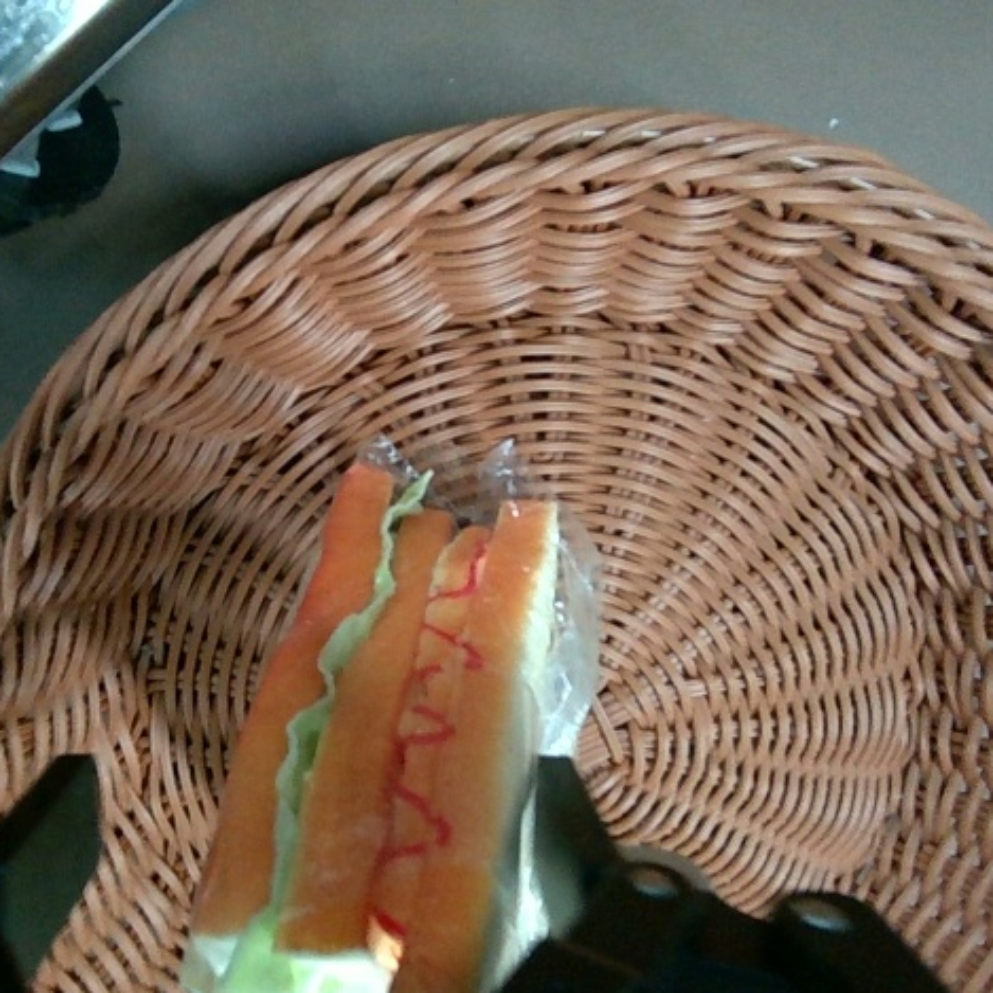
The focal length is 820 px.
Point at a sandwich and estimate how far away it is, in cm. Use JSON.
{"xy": [350, 883], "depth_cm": 11.3}
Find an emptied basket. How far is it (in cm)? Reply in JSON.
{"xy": [769, 358], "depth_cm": 20.4}
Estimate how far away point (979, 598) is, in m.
0.211
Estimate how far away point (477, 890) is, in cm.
11.1
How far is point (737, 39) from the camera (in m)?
0.207
